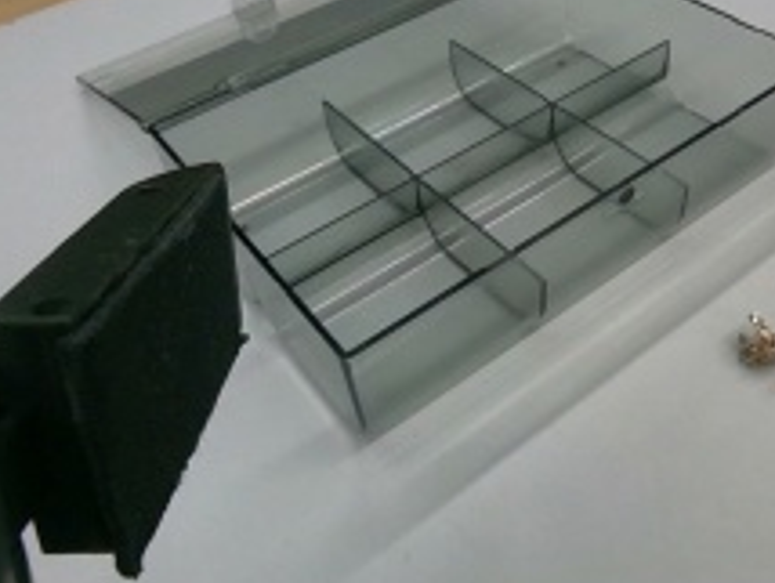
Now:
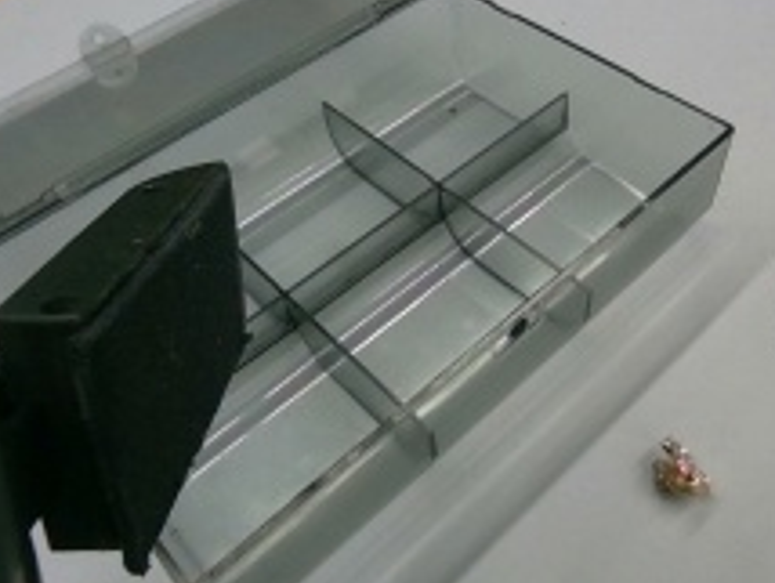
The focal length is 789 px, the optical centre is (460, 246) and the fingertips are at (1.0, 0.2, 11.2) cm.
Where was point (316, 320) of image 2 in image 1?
[450, 202]
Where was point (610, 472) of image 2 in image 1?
[698, 344]
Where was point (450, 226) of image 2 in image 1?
[559, 146]
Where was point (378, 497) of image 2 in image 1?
[488, 349]
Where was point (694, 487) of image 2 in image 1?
out of view
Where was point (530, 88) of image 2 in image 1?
[634, 42]
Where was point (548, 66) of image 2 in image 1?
[653, 17]
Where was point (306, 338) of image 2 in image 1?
[429, 222]
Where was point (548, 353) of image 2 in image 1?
[643, 252]
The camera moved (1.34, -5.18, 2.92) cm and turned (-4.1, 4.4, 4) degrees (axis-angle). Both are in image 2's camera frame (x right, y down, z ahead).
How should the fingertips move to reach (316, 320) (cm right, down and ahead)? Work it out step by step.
Same point in image 1: (450, 202)
Lens distortion: small
Corrected for the turn = (450, 202) rotated by (4.1, -4.4, -4) degrees = (384, 148)
Parallax in y = 148 - 320 = -172 px
Pixels from centre = 148 - 246 = -98 px
Depth = (focal length * move down - pixels from centre * move ahead) / parallax = (789 * (-5.18) - (-98) * 2.92) / (-172) = (-4087.02 - (-286.16)) / (-172) = -3800.86 / (-172) = 22.1 cm
Right of the camera = (x - centre x) * depth / focal length = (316 - 460) * 22.1 / 789 = -4.0 cm
Down from the camera = (y - centre y) * depth / focal length = (320 - 246) * 22.1 / 789 = 2.1 cm
Offset = (right, down, depth) - fingertips = (-4.0, 2.1, 22.1) - (1.0, 0.2, 11.2) = (-5.0, 1.9, 10.9) cm
Between the fingers? no
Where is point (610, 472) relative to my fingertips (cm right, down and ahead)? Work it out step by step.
Same point in image 1: (698, 344)
Lens distortion: small
Corrected for the turn = (698, 344) rotated by (4.1, -4.4, -4) degrees = (636, 271)
Parallax in y = 271 - 472 = -201 px
Pixels from centre = 271 - 246 = 25 px
Depth = (focal length * move down - pixels from centre * move ahead) / parallax = (789 * (-5.18) - 25 * 2.92) / (-201) = (-4087.02 - 73) / (-201) = -4160.02 / (-201) = 20.7 cm
Right of the camera = (x - centre x) * depth / focal length = (610 - 460) * 20.7 / 789 = 3.9 cm
Down from the camera = (y - centre y) * depth / focal length = (472 - 246) * 20.7 / 789 = 5.9 cm
Offset = (right, down, depth) - fingertips = (3.9, 5.9, 20.7) - (1.0, 0.2, 11.2) = (2.9, 5.7, 9.5) cm
Between the fingers? no
